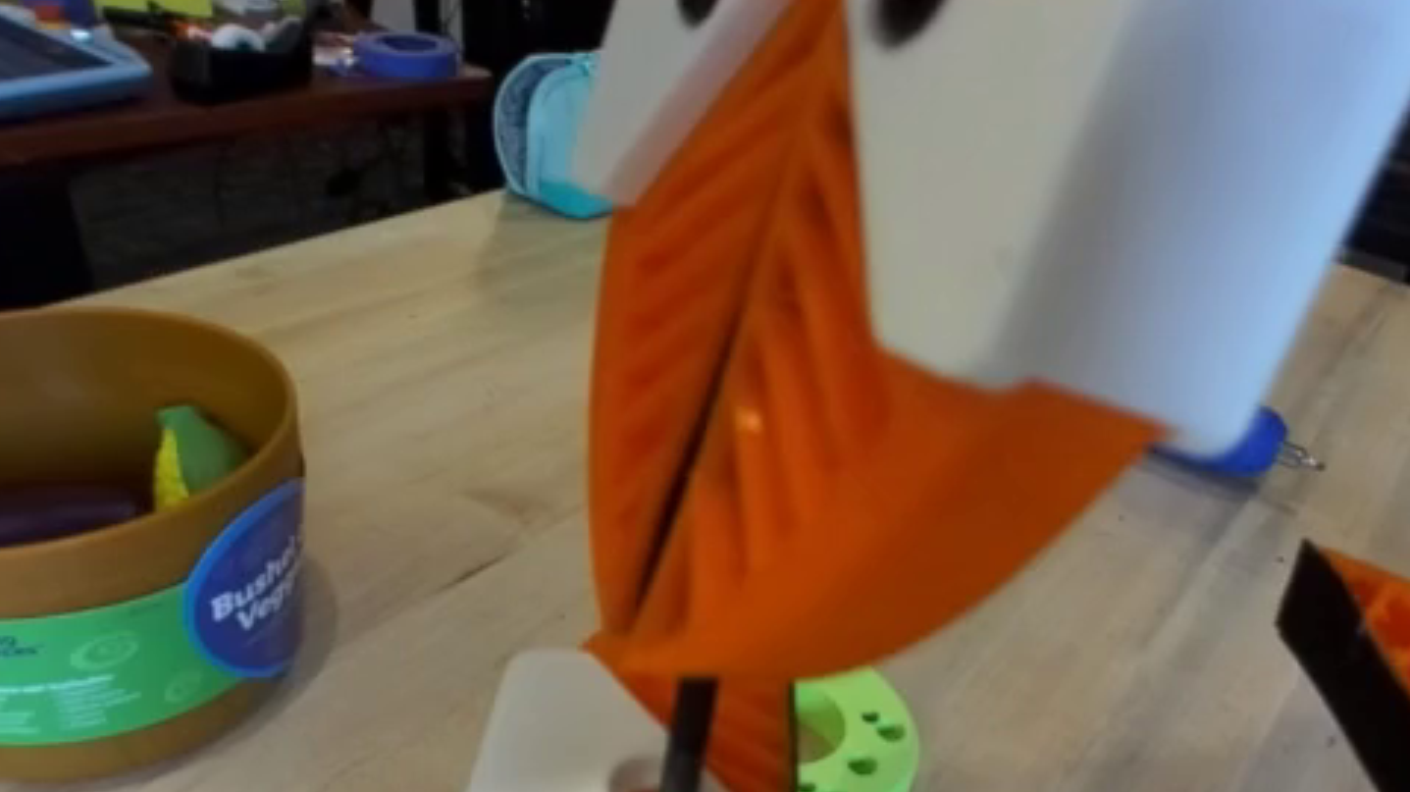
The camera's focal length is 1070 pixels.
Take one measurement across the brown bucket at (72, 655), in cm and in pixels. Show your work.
Real span ≈ 15.5 cm
Opposite edges: (80, 310), (80, 778)
Span in the image = 778 - 310 = 468 px
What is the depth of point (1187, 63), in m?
0.083
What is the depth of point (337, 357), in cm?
54.5
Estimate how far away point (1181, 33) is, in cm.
8.2
